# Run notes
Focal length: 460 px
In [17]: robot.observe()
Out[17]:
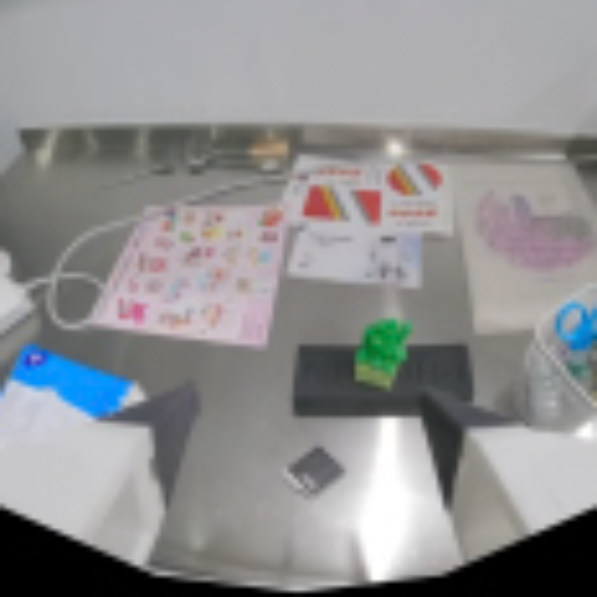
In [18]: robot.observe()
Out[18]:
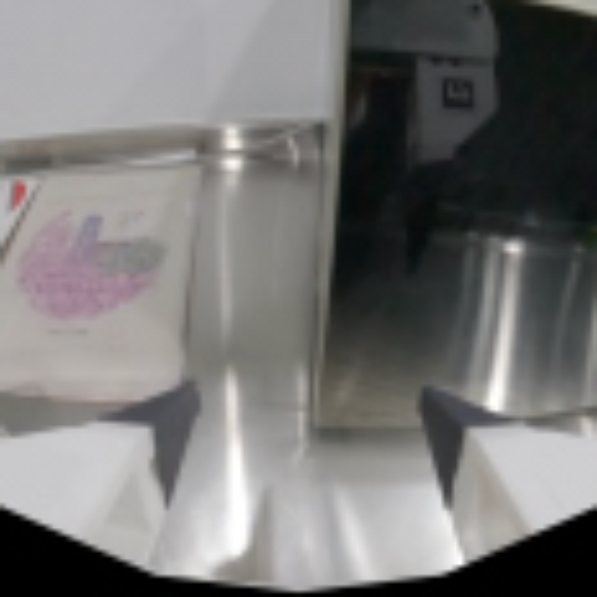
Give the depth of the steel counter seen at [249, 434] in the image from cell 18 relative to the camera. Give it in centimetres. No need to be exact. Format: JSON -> {"result_cm": 32}
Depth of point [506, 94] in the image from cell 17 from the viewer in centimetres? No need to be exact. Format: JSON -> {"result_cm": 56}
